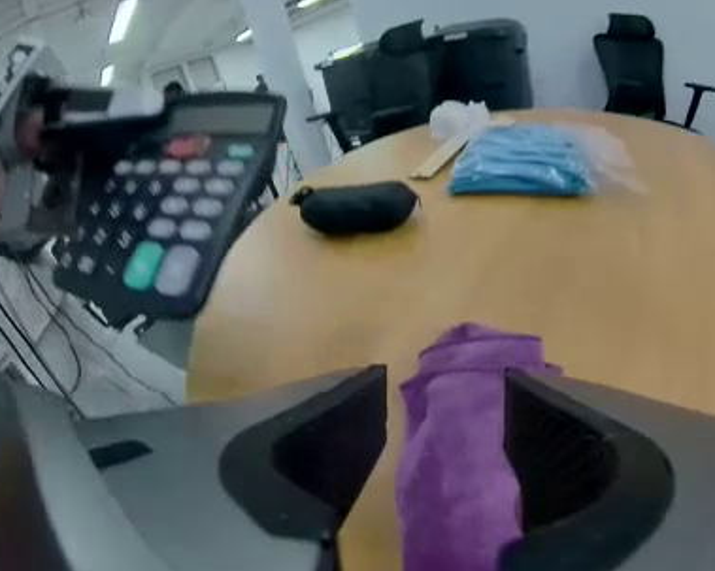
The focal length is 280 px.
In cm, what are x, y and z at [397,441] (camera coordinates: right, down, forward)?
(2.2, 10.8, 19.0)

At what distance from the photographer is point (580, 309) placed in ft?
0.633

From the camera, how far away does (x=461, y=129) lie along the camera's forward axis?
1.615 feet

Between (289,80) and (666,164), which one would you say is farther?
(289,80)

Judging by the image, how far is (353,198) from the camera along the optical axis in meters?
0.345

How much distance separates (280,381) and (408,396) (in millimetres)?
120

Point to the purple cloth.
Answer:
[459, 481]

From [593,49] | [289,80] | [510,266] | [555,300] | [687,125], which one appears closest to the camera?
[555,300]

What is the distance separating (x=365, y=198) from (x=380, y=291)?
118 millimetres

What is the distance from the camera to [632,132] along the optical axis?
1.179ft

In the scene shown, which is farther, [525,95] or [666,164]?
[525,95]

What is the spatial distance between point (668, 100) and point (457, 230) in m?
2.180

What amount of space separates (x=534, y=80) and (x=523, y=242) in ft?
6.630

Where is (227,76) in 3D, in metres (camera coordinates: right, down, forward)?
(-2.819, -3.850, 4.729)

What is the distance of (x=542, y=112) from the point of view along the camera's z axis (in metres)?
0.557

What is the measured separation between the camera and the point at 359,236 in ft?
1.226

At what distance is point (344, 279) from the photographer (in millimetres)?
326

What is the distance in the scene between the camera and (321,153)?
86.88 inches
